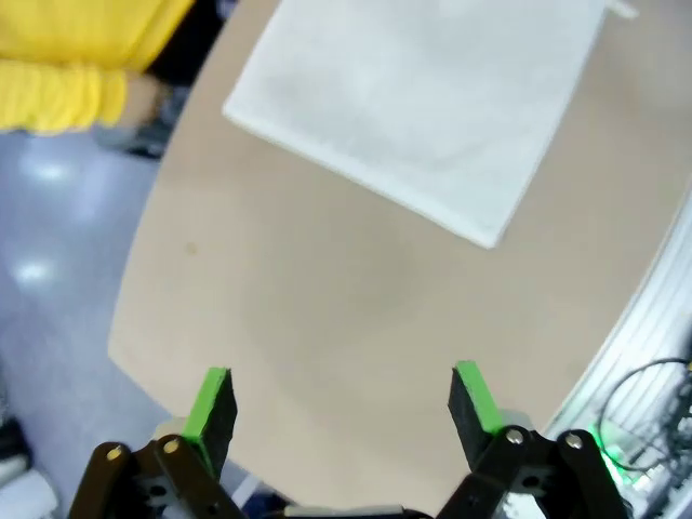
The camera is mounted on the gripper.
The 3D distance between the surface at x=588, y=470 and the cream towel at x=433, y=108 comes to 37.1 cm.
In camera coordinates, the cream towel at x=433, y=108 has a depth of 37.8 cm.
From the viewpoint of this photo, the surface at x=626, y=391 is 47.9 cm away.
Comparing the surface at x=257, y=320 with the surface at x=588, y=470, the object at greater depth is the surface at x=257, y=320.
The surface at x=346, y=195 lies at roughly 41.8 cm from the camera.
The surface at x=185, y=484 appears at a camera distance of 7.7 cm.
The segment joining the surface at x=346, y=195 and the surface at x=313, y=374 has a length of 21.7 cm.
